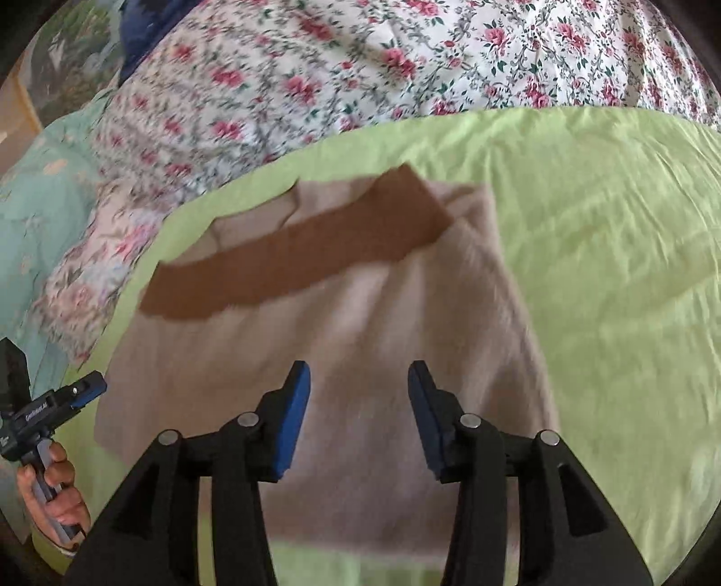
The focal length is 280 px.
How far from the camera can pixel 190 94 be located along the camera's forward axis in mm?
292

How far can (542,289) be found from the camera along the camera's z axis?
0.503 ft

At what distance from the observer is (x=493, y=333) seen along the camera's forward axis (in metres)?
0.13

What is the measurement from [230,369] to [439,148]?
0.31m

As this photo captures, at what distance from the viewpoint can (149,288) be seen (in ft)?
1.07

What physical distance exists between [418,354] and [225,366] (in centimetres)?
16.0

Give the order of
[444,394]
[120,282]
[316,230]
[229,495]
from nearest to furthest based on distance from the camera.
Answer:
[229,495] < [444,394] < [316,230] < [120,282]

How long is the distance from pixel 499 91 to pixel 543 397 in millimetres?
376

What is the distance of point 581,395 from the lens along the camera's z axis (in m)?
0.10

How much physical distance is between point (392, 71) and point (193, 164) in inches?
15.02

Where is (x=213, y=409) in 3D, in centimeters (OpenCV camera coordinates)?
(-11.4, 8.9, 18.8)

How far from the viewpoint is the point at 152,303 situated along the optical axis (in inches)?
12.30

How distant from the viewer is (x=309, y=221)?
0.846 feet

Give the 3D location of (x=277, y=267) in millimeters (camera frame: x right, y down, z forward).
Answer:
(-71, -28, 242)

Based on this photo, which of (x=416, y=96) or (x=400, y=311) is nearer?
(x=400, y=311)

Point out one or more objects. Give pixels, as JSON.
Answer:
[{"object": "brown band", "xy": [298, 262]}, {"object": "green sheet", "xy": [609, 271]}]

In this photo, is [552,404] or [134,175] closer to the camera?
[552,404]

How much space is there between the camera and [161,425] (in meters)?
0.20
